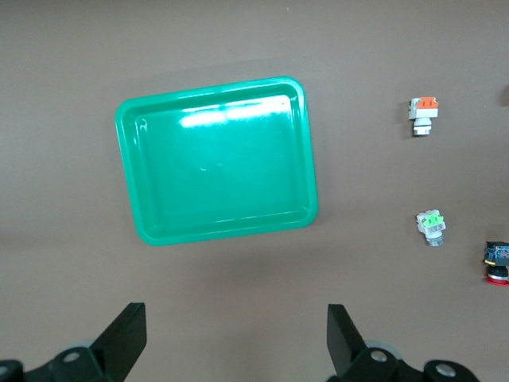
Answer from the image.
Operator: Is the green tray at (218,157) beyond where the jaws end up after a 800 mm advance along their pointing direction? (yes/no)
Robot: No.
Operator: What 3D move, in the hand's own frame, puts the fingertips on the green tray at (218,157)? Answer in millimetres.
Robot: 61 mm left, 95 mm up, 412 mm forward.
